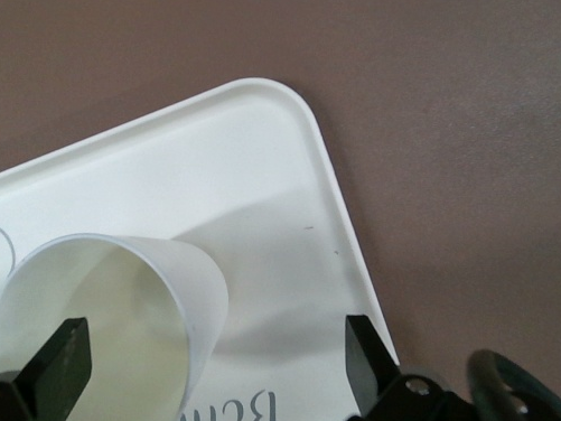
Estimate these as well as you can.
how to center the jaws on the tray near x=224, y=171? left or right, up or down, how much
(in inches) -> right 0.0; up 1.9
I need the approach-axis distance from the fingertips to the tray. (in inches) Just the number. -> 2.5
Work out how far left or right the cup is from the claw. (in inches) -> left 1.4
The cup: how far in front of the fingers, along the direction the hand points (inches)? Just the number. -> 2.1
